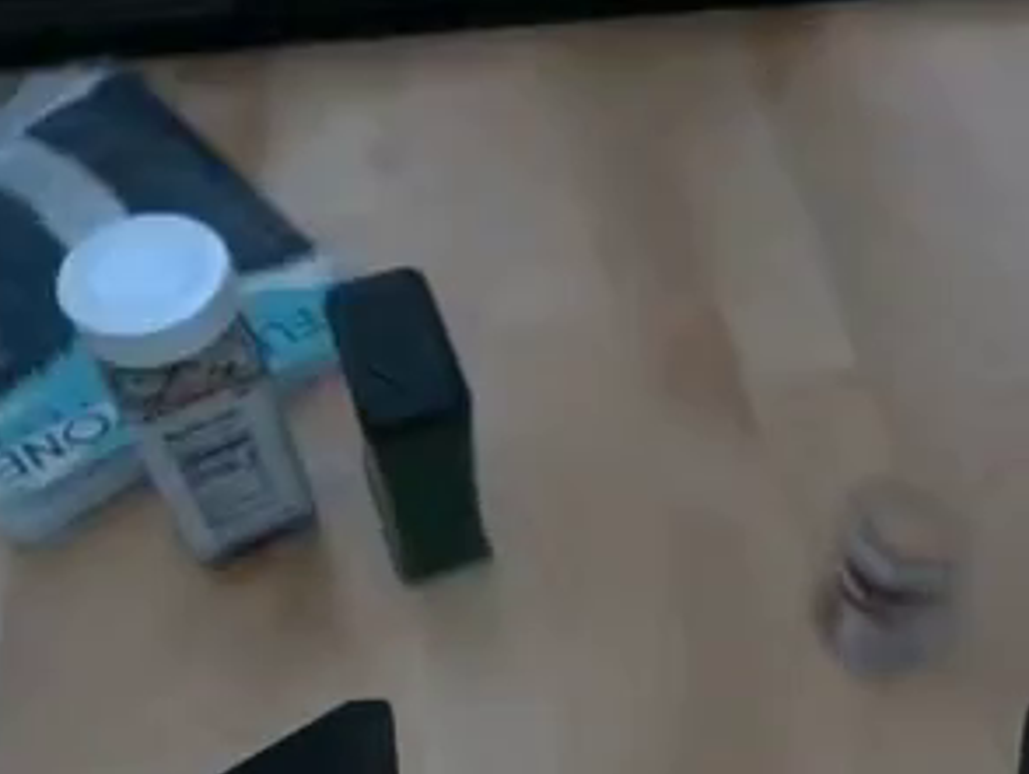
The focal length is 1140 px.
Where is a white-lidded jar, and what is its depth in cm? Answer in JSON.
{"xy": [145, 281], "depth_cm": 29.6}
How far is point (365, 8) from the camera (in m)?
0.52
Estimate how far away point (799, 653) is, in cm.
36.0
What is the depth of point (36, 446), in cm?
37.9
